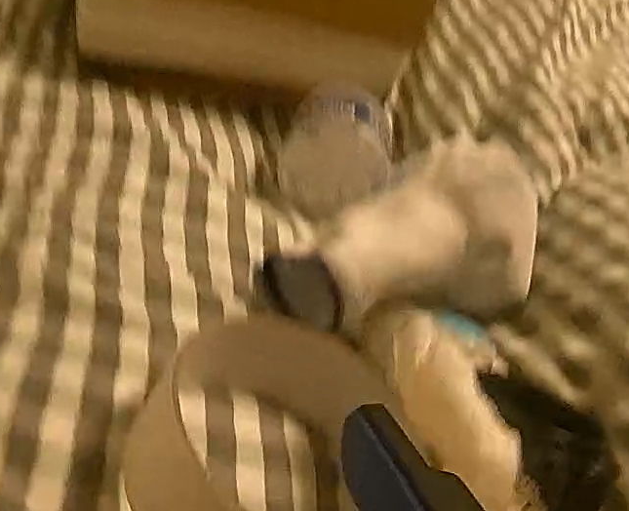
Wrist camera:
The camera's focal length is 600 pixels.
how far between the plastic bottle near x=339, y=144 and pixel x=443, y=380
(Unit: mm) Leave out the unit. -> 174
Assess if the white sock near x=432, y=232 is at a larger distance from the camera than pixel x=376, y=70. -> no
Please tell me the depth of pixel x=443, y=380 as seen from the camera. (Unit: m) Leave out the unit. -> 0.156
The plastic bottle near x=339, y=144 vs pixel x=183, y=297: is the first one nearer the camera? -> no
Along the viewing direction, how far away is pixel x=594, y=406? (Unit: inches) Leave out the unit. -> 8.0
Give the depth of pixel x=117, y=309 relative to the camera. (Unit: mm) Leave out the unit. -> 186
